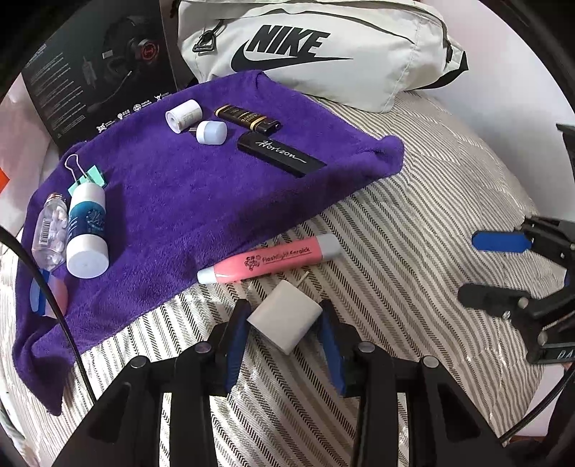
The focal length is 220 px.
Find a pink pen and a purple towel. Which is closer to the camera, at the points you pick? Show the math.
Pink pen: pixel (269, 259), depth ≈ 12.9 cm
Purple towel: pixel (172, 201), depth ≈ 15.5 cm
Compare the depths: 12.9 < 15.5
Answer: pink pen
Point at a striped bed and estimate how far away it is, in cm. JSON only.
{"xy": [413, 222], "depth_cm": 15.7}
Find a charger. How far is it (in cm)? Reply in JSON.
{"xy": [284, 319], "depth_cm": 10.2}
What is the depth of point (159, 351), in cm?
11.2
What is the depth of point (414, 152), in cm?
20.1
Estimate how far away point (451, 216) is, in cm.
16.1
